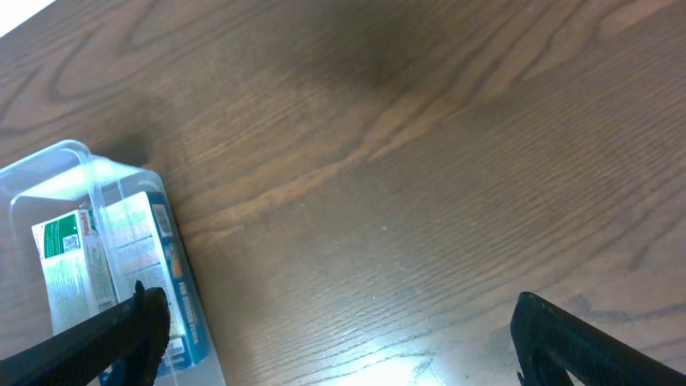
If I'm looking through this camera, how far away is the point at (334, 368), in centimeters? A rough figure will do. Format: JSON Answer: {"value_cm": 32}
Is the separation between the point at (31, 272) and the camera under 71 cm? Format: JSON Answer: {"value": true}
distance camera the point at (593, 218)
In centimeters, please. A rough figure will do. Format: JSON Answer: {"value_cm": 28}
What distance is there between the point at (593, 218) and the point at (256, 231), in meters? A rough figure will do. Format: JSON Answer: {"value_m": 0.30}
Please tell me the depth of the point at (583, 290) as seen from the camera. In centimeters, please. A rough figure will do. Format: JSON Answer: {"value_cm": 28}
